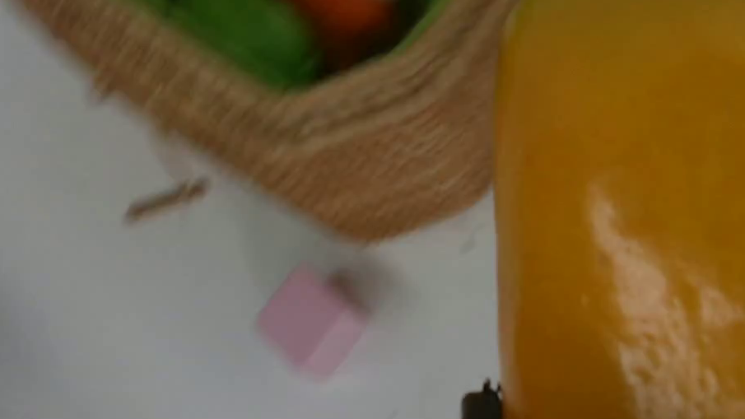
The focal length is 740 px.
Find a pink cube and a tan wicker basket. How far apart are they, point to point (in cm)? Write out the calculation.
Pink cube: pixel (310, 320), depth ≈ 34.7 cm
Tan wicker basket: pixel (365, 147), depth ≈ 29.2 cm
Gap in the image plane ≈ 7.7 cm
Depth gap = 34.7 − 29.2 = 5.5 cm
Total distance = √(gap in the image plane² + depth gap²) = √(7.7² + 5.5²) = 9.5 cm
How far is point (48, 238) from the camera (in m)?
0.444
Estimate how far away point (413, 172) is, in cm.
32.1
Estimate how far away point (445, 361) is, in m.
0.358
